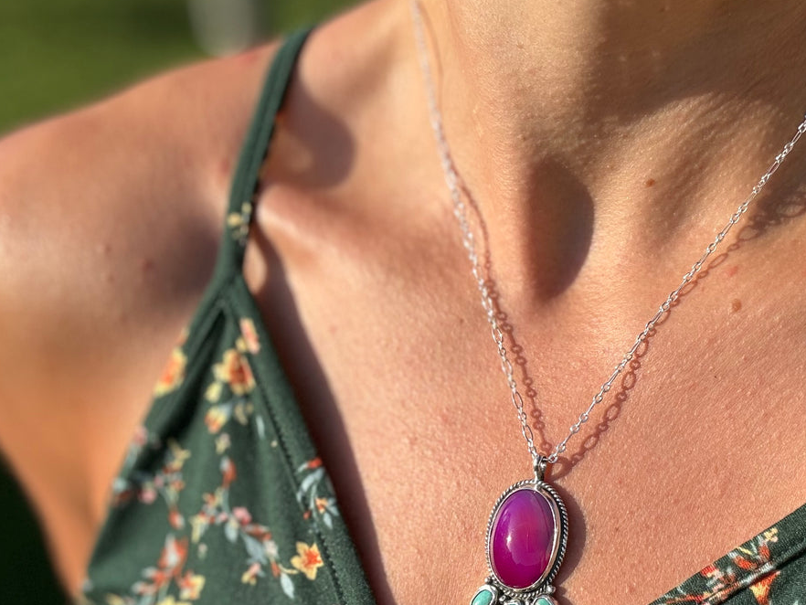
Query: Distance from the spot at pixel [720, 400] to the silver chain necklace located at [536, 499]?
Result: 2.1 inches
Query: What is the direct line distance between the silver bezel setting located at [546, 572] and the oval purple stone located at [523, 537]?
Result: 0.4 inches
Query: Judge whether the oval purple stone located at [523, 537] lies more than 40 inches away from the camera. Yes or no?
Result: no
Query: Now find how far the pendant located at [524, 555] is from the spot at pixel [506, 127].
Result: 4.7 inches
